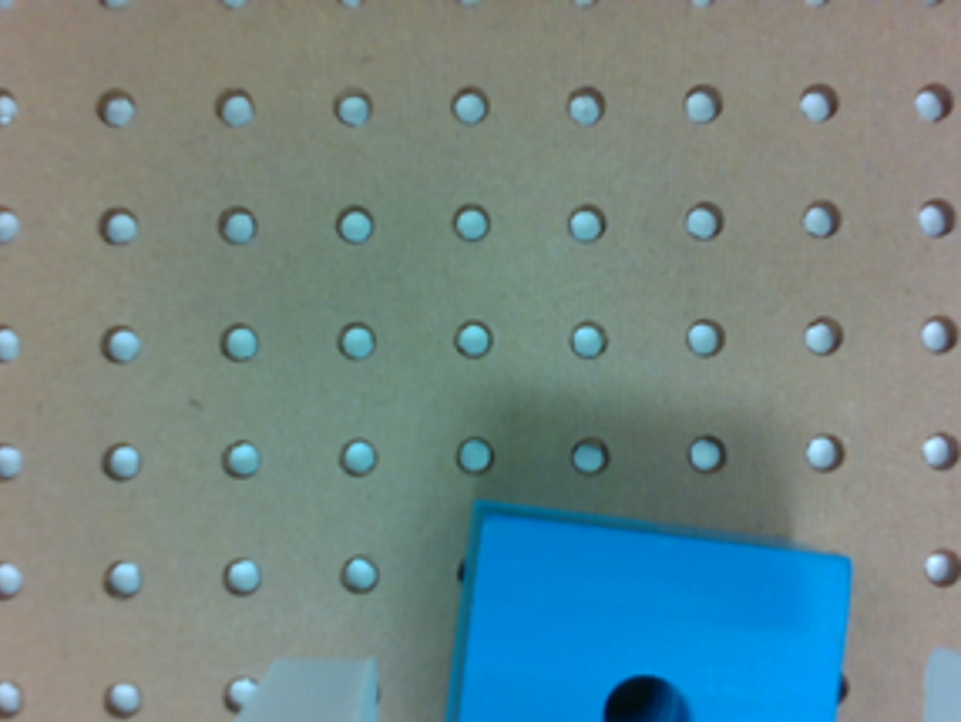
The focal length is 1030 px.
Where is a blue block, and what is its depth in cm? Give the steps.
Location: (643, 663)
Opposite edges: (458, 653), (835, 699)
Size in pixels = sqrt((835 - 458)^2 + (699 - 653)^2) = 380 px
Physical size ≈ 7.1 cm
Depth = focal length * physical size / size in pixels = 1030 * 7.1 / 380 = 19.2 cm
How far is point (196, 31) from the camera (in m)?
0.22
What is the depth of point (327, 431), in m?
0.22
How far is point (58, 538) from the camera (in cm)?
22.1
